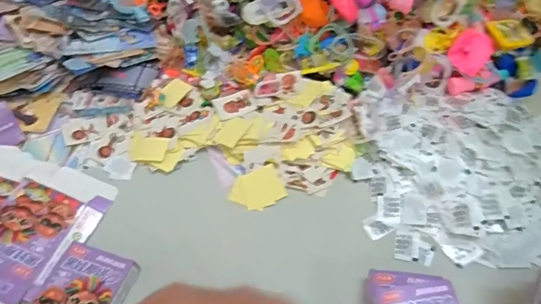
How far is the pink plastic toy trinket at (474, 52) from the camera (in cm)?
49.5
